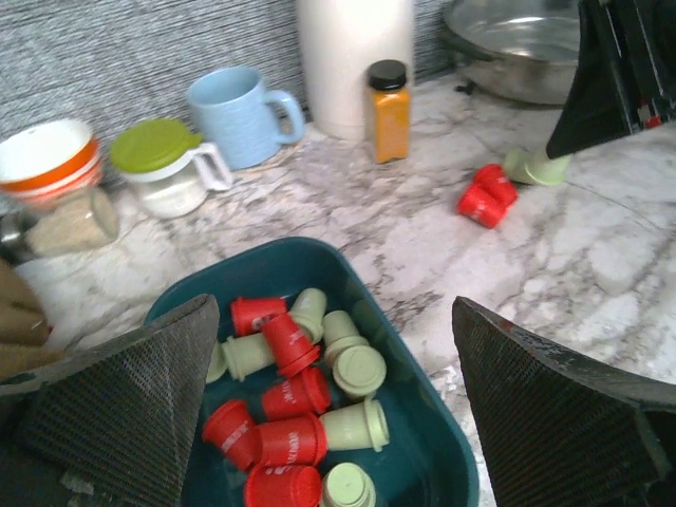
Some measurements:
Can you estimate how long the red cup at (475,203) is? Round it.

4 cm

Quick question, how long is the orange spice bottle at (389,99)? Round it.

11 cm

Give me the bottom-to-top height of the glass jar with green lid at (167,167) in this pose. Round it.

8 cm

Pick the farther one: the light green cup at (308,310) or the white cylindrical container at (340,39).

the white cylindrical container

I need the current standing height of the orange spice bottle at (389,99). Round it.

11 cm

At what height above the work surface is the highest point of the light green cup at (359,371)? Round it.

5 cm

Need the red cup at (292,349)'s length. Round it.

4 cm

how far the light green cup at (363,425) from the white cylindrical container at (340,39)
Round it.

37 cm

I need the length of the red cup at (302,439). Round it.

4 cm

